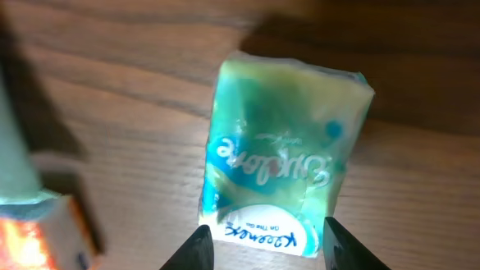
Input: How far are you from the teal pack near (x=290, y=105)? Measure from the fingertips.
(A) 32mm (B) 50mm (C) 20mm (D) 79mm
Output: (B)
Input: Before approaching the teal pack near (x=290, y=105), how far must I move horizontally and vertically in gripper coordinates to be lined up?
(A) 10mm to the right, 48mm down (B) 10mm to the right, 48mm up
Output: (B)
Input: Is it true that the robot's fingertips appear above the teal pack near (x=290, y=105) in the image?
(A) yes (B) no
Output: (B)
